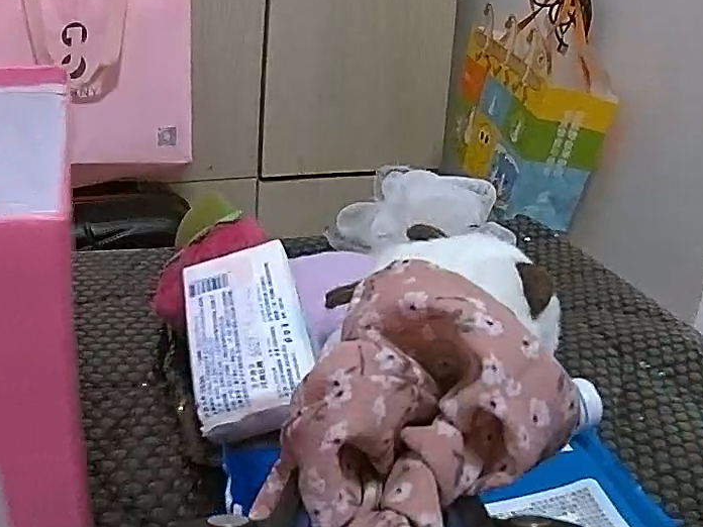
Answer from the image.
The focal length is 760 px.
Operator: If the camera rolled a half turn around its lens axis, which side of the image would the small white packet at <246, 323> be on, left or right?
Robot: right
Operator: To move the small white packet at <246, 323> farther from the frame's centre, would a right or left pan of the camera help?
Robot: right
